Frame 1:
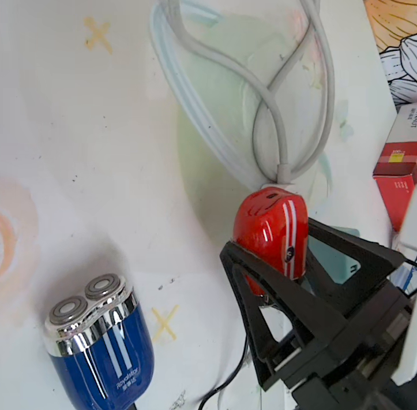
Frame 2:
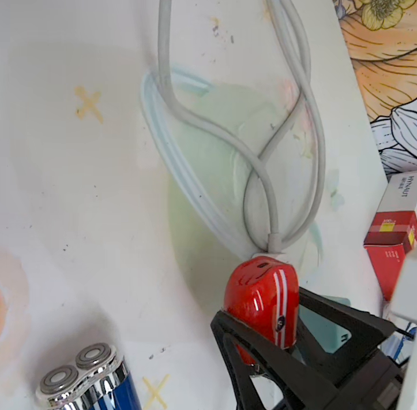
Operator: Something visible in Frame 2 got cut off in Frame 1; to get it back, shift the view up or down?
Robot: up
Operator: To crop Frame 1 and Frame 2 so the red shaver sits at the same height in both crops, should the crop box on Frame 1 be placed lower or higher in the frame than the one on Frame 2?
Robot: higher
